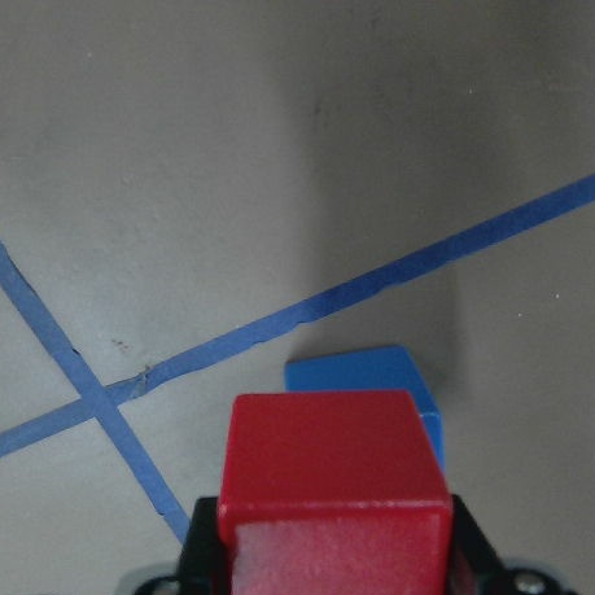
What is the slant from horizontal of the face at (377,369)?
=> ~87 deg.
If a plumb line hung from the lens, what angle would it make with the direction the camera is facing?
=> ~23 deg.
